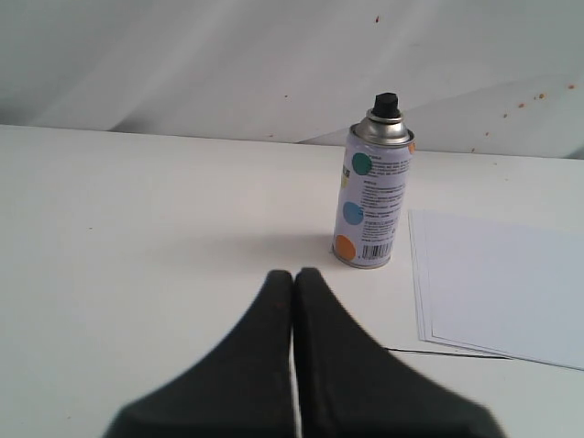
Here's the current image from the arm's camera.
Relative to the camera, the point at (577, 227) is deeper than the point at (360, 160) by 14.3 centimetres.
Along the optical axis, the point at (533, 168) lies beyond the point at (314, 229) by 16.9 centimetres.
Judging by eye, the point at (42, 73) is 64.5 centimetres from the camera.
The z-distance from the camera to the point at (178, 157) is 62.5 centimetres.
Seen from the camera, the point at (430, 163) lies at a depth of 65.6 centimetres.
